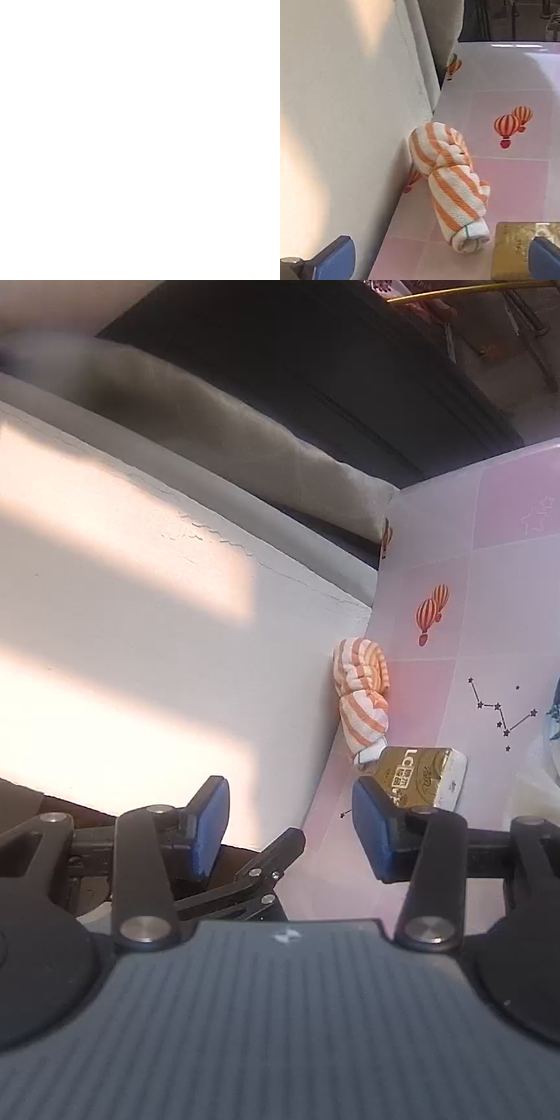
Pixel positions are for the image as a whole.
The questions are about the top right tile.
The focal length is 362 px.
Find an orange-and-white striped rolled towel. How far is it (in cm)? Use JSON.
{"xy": [452, 186], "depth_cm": 29.3}
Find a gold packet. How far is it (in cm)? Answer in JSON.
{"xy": [513, 253], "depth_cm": 25.2}
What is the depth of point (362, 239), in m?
0.307
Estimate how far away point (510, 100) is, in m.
0.409
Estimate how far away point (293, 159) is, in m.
0.223
